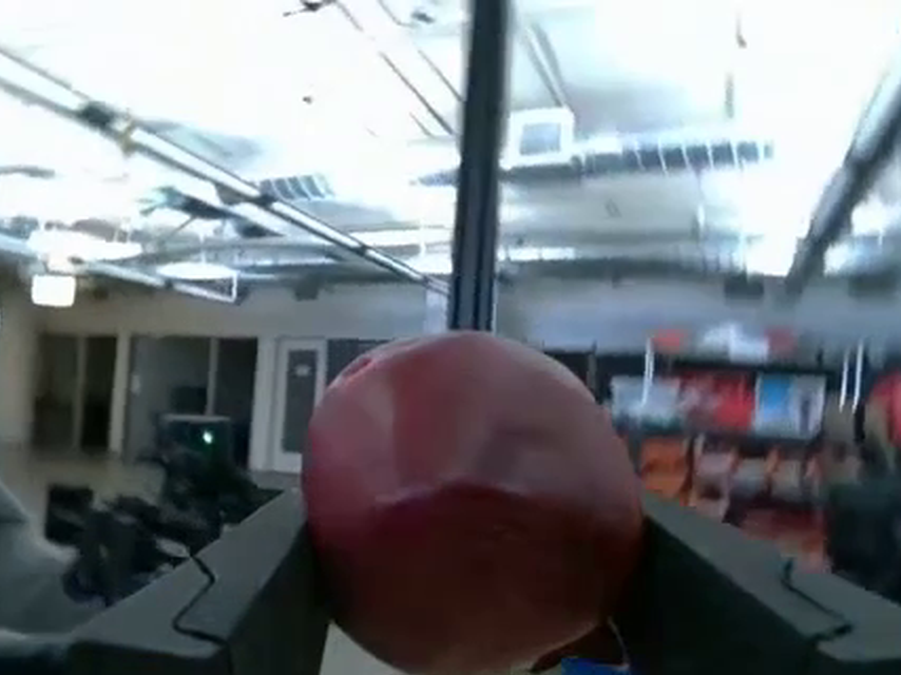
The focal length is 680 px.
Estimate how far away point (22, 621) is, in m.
0.57
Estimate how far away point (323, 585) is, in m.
0.09
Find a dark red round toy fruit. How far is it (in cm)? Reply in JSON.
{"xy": [473, 488], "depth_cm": 7.9}
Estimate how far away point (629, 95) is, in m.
3.27
